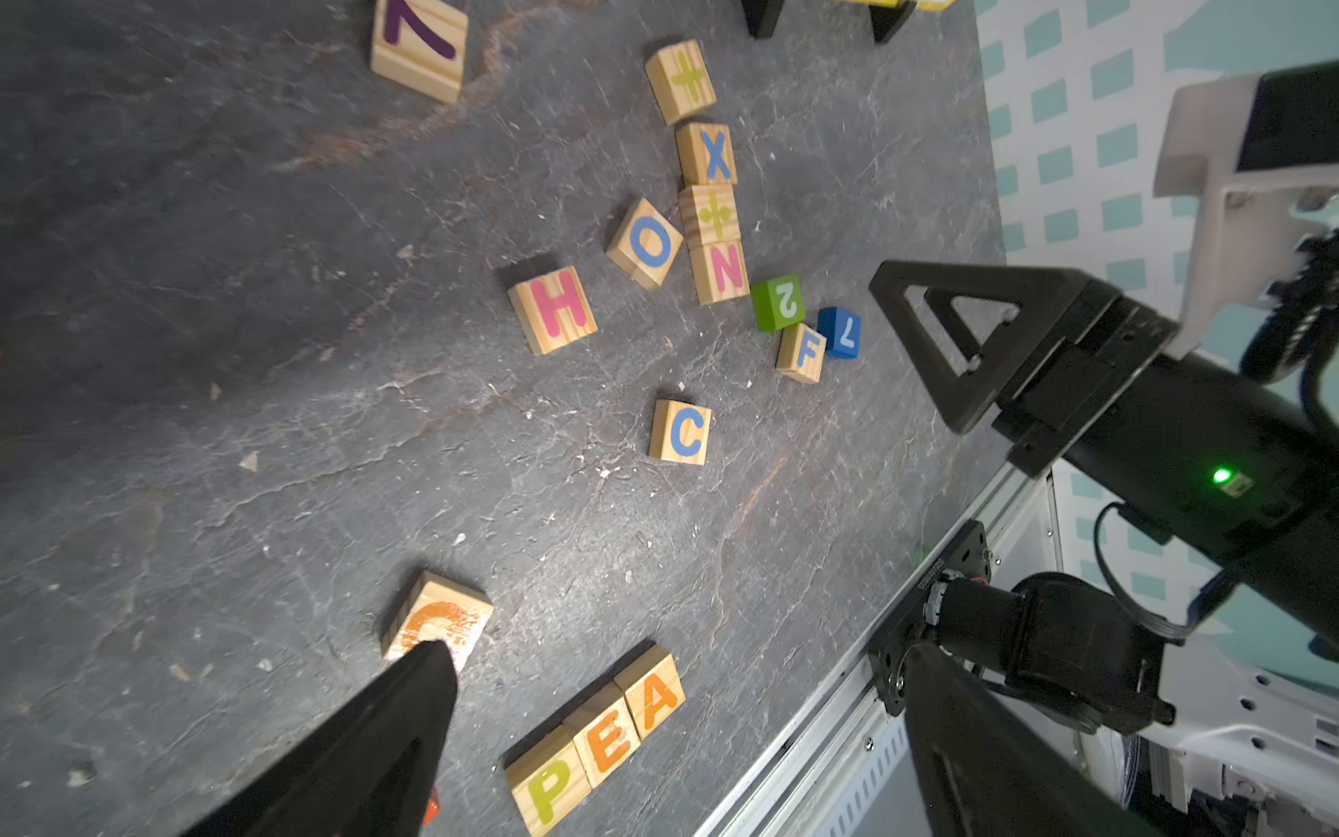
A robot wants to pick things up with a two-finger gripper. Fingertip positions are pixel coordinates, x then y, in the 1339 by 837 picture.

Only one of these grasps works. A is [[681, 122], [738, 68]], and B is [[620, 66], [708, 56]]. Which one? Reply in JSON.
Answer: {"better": "B", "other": "finger_hits_object"}

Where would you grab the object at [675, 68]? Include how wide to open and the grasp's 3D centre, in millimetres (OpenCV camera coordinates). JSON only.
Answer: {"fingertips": [[621, 102], [730, 100]], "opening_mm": 79, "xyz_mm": [3, -159, 260]}

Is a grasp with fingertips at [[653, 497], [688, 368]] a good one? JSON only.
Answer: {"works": true}

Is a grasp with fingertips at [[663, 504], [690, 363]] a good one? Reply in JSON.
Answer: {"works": true}

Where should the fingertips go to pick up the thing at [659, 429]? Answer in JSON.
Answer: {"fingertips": [[635, 424], [710, 439]]}

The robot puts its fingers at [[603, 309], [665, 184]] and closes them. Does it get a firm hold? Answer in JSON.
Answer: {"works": true}

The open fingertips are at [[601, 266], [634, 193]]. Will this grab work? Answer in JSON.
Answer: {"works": true}

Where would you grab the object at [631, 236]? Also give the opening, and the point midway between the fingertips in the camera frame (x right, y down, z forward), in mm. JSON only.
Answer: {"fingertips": [[600, 211], [674, 280]], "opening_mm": 52, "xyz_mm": [-18, -78, 246]}

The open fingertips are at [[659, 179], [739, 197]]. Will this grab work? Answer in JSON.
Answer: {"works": true}

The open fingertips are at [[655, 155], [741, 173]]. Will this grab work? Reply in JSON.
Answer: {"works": true}

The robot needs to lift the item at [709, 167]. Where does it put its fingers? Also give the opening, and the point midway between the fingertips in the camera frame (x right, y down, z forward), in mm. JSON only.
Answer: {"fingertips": [[653, 197], [746, 212]], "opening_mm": 68, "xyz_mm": [16, -109, 270]}

